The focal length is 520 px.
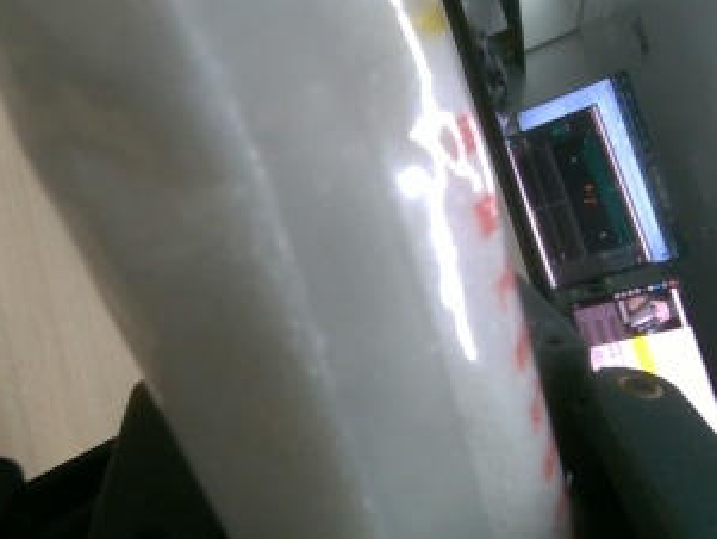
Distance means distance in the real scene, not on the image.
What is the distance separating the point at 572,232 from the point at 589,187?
0.764ft

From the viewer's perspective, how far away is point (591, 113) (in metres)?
2.578

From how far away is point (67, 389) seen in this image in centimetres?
18.3

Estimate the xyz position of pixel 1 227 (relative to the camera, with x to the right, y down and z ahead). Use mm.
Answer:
(-127, -15, 174)

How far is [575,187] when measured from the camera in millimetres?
2621

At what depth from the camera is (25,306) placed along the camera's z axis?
17.6 centimetres

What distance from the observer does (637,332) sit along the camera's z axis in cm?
248.9

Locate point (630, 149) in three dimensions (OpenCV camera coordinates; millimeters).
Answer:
(1324, -591, 2608)

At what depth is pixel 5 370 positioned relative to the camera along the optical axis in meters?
0.163

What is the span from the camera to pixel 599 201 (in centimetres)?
261.0

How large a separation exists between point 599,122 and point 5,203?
2809 millimetres

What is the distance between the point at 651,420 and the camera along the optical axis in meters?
0.067

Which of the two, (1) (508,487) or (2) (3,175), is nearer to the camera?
(1) (508,487)

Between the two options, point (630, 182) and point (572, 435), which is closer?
point (572, 435)

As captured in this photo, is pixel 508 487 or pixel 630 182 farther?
pixel 630 182

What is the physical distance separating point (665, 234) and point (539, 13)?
1308 millimetres

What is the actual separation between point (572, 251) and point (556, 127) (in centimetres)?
62.2
